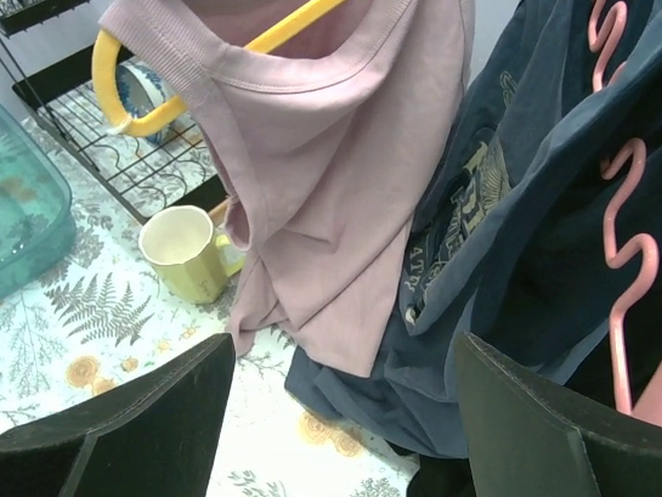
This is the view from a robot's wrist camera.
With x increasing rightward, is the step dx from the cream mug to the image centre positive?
Yes
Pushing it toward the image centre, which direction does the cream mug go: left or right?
Right
